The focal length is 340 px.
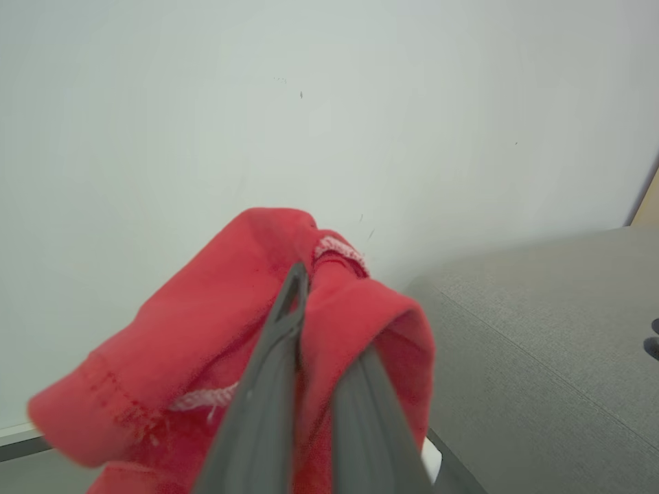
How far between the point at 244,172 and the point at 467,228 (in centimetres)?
57.8

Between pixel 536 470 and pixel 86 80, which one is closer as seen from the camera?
pixel 86 80

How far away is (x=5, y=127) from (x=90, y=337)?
0.311 m

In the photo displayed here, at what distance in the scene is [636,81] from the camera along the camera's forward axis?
0.954 m

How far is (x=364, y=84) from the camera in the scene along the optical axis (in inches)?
21.27

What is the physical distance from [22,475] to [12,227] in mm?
407

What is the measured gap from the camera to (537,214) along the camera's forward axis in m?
0.965

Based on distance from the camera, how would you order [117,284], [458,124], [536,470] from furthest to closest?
[458,124] > [117,284] > [536,470]

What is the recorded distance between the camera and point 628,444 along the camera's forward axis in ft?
1.203

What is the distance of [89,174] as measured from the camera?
399 millimetres

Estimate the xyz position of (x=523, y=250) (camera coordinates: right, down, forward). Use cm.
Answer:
(40.0, 0.8, 71.7)

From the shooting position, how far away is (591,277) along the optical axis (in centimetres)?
61.1

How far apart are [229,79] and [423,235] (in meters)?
0.517

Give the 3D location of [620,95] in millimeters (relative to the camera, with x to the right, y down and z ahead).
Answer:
(807, -421, 932)

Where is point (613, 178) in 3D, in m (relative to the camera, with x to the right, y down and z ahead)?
(0.927, -0.226, 1.119)

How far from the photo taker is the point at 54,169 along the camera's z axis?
1.237ft

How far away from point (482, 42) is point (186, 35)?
0.532 m

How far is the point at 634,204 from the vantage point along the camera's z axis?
1.310 metres

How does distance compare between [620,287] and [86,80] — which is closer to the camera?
[86,80]

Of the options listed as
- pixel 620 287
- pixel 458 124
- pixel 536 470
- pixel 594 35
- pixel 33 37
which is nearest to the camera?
pixel 33 37

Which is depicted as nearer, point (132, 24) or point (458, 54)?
point (132, 24)

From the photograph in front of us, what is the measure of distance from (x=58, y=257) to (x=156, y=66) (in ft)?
0.925

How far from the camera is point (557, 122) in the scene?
2.757 feet
